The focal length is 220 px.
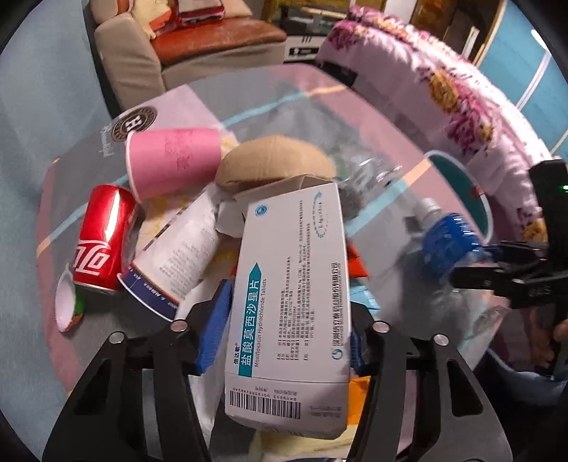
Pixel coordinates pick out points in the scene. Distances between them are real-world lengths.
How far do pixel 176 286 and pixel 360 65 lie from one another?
0.781 meters

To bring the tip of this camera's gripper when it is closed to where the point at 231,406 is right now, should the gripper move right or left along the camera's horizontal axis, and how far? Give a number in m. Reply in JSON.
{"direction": "left", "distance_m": 0.022}

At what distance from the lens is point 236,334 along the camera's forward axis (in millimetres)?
99

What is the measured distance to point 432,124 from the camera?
0.436 m

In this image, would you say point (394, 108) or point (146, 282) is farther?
point (394, 108)

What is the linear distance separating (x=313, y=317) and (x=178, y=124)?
29.9cm

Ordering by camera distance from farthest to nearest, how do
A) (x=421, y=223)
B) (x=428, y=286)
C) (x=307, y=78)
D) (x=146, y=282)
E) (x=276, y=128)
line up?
(x=307, y=78)
(x=276, y=128)
(x=421, y=223)
(x=428, y=286)
(x=146, y=282)

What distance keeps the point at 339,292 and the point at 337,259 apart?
1.6 centimetres

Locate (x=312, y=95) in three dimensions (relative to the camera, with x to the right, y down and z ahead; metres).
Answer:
(0.057, -0.226, 0.308)

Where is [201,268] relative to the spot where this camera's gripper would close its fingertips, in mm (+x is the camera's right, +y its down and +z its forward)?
(-58, -6, 29)

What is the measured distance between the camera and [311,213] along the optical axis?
12.0 centimetres

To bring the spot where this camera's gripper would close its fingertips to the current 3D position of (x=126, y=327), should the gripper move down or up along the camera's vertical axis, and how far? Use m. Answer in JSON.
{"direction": "down", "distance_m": 0.055}

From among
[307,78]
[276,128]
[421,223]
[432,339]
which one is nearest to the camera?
[432,339]

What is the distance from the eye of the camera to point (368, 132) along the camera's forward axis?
11.04 inches

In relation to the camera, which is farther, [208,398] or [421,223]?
[421,223]

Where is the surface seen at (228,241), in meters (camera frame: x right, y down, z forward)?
(-0.044, 0.009, 0.191)

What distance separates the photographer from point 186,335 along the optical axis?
72 mm

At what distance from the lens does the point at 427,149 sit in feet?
1.571

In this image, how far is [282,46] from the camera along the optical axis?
82.8 cm

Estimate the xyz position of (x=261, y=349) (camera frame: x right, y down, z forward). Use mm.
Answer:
(-8, 55, 90)

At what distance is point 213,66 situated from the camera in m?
0.768

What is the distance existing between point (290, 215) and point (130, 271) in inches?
4.64

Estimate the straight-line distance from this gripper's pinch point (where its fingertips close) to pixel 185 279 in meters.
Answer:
0.068

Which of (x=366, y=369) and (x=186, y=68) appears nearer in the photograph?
(x=366, y=369)

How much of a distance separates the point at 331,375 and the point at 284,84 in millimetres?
399

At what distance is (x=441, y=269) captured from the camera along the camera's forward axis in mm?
166

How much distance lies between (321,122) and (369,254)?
194 mm
